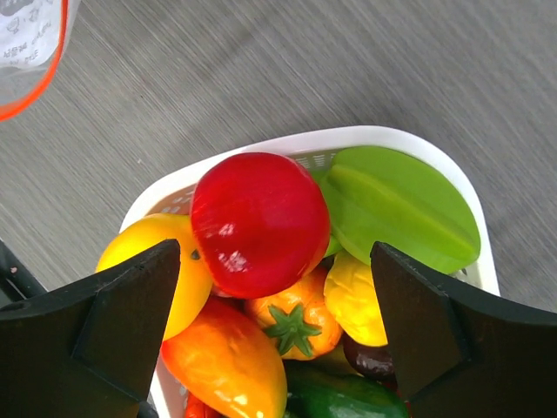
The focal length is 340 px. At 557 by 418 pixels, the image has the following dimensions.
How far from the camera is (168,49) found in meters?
0.289

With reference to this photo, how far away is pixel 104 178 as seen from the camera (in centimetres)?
31.8

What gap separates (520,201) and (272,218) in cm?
22.8

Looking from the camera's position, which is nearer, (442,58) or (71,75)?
(442,58)

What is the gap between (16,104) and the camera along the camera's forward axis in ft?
1.037

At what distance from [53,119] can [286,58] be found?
224mm

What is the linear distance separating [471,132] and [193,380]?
27.1 centimetres

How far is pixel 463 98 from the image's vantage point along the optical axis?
26.4cm

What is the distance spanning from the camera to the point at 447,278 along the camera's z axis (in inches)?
3.93

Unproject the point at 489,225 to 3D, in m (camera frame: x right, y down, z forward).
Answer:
(0.172, 0.014, 0.278)

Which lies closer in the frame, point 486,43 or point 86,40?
point 486,43

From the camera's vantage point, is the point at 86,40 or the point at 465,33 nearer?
the point at 465,33

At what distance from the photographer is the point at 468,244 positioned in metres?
0.183

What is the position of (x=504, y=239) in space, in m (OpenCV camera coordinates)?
(0.185, 0.025, 0.278)

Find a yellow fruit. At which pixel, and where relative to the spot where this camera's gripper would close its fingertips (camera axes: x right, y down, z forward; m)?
[191,291], offset (-0.047, 0.029, 0.045)

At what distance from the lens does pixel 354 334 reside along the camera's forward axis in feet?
0.686

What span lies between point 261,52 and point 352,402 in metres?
0.268

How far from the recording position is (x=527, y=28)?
0.250 meters
